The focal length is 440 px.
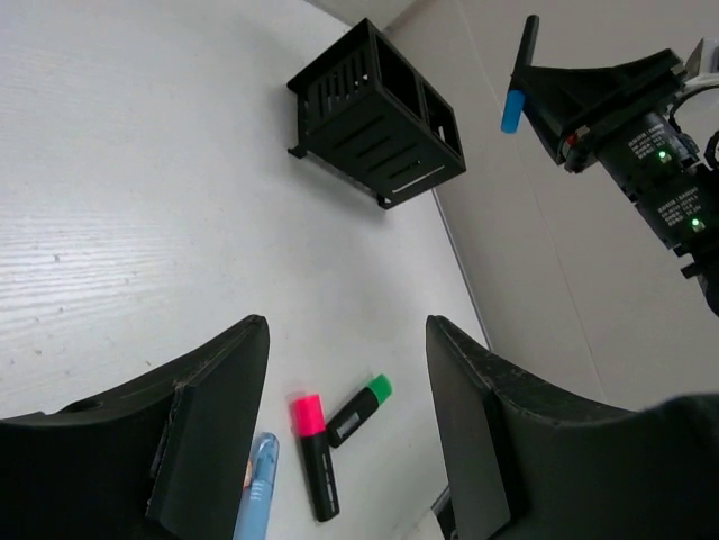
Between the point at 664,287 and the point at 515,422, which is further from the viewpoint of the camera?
the point at 664,287

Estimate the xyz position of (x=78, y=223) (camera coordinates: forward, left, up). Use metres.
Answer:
(0.294, 0.192, 0.036)

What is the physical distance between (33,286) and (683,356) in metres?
0.806

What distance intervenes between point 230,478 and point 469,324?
66.1 centimetres

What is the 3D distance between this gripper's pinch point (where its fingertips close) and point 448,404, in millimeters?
51

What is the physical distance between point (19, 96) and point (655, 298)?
797 millimetres

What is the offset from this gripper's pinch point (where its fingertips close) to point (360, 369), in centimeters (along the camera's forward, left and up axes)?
(32.8, -0.3, -8.5)

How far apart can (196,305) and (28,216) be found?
0.402 ft

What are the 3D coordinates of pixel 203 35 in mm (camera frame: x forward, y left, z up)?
(449, 164, 248)

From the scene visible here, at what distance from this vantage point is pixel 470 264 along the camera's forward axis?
83.7 centimetres

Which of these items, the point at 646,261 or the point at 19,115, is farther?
the point at 646,261

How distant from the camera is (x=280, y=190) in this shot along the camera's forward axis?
467mm

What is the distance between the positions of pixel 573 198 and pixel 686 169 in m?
0.397

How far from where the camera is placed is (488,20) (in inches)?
29.75

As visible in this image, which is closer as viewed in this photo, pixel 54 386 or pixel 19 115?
pixel 54 386

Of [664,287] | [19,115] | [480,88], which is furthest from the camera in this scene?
[480,88]

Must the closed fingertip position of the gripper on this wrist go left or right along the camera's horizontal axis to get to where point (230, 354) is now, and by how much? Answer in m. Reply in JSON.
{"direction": "left", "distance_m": 0.026}

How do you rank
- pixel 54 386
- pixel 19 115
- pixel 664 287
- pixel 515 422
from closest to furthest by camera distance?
pixel 515 422
pixel 54 386
pixel 19 115
pixel 664 287

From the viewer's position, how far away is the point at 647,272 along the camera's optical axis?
674mm

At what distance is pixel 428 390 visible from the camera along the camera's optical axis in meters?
0.571

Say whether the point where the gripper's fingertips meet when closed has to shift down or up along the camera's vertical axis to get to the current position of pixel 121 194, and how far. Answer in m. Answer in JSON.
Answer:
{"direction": "up", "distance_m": 0.077}

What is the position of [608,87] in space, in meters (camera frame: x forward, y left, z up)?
(0.356, -0.201, 0.155)

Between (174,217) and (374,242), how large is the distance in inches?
11.13

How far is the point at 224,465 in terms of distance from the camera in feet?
0.334

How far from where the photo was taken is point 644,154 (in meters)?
0.345

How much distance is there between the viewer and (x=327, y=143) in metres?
0.492

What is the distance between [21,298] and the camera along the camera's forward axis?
0.256 metres
